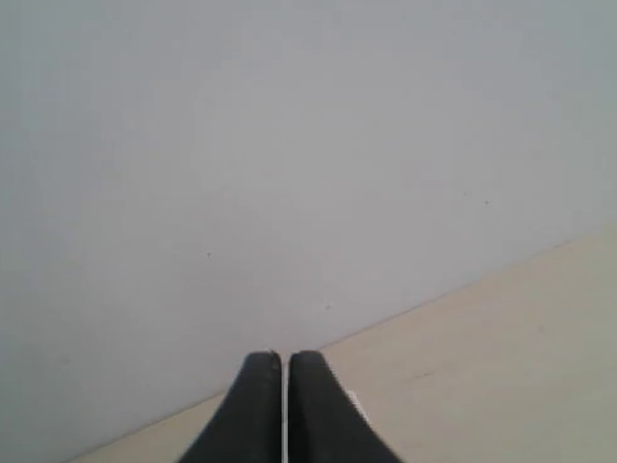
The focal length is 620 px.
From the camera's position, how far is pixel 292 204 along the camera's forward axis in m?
0.669

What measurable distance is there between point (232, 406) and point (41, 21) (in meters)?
0.623

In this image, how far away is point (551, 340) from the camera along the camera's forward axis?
528mm

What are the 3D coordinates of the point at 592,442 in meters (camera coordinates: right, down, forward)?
(0.183, 0.136, 0.411)

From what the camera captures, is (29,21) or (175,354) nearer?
(29,21)

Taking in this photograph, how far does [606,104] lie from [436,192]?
0.590 feet

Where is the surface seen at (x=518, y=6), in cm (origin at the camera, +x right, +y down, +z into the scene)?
(19.6, -21.0, 59.2)

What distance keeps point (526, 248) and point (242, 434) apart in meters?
0.639

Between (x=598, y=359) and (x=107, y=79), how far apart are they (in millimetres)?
516

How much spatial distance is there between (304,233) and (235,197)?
86 mm

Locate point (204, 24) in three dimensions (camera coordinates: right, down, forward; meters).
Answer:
(-0.102, -0.204, 0.606)

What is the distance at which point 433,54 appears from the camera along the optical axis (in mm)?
609

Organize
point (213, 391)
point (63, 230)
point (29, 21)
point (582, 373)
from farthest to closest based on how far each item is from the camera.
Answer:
point (213, 391) > point (63, 230) > point (29, 21) > point (582, 373)

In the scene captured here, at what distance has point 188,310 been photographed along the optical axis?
719 mm

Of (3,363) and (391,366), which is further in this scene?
(3,363)

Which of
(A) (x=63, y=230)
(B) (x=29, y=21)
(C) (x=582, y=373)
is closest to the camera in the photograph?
(C) (x=582, y=373)

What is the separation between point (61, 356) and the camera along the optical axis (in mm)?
747

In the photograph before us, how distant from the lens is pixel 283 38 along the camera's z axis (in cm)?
60.8

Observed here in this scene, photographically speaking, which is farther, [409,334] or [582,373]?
[409,334]

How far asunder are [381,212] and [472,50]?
18.4cm

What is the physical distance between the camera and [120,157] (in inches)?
25.82

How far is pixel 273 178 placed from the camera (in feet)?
2.162

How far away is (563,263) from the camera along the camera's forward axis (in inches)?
25.17
